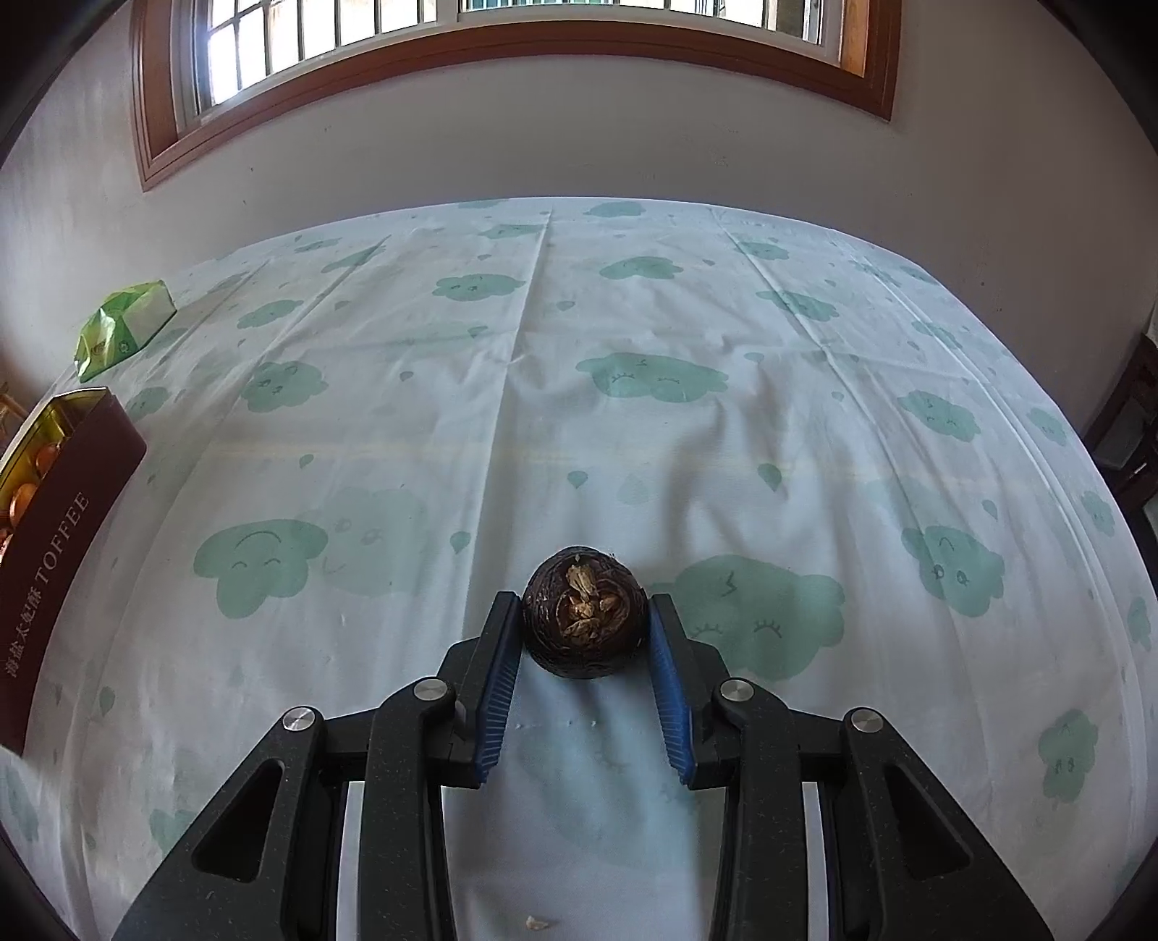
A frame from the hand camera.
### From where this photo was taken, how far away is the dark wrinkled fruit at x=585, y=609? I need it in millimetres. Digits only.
109

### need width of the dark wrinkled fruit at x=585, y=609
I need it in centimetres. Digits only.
3.3

